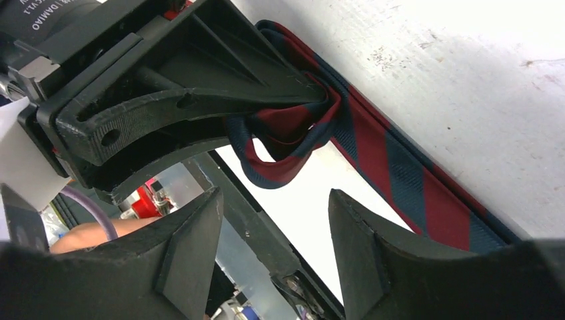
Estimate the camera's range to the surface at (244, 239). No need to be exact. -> I'd estimate 48cm.
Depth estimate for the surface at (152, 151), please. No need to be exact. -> Around 15cm.
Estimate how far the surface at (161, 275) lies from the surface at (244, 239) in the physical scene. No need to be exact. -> I get 43cm.
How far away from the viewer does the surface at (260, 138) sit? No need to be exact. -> I'd say 16cm.
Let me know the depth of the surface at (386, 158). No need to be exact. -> That's 16cm.
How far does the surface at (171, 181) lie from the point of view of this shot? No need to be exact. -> 70cm.
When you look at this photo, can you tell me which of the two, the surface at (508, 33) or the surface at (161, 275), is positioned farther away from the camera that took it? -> Farther: the surface at (508, 33)
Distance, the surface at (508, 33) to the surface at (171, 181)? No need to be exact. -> Around 70cm.
